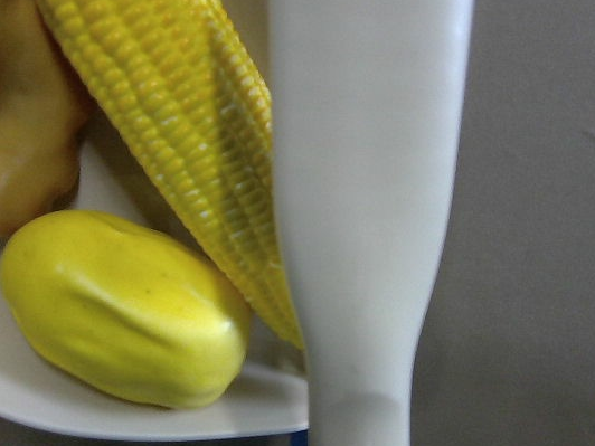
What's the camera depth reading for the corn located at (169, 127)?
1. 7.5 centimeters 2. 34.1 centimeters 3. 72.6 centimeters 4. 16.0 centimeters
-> 4
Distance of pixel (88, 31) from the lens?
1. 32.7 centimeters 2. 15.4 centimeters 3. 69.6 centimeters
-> 2
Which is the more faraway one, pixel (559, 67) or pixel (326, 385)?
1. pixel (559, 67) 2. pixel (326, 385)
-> 1
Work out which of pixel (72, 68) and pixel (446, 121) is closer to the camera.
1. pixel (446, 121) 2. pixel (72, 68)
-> 1
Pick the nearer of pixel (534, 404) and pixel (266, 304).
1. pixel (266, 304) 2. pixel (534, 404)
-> 1
